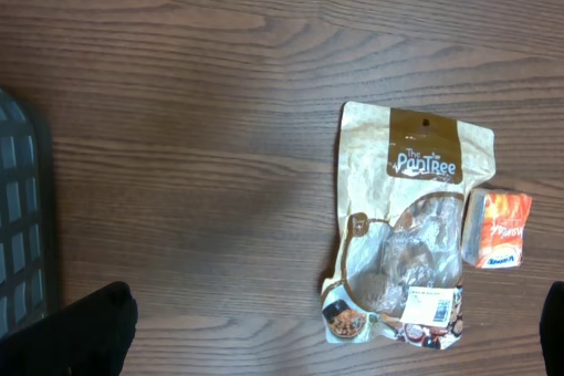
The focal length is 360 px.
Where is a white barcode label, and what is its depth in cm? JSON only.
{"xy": [428, 305], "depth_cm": 33.6}
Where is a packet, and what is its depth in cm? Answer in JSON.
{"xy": [416, 155], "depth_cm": 32.1}
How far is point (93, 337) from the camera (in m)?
0.08
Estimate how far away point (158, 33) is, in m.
0.31
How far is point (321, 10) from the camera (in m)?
0.32
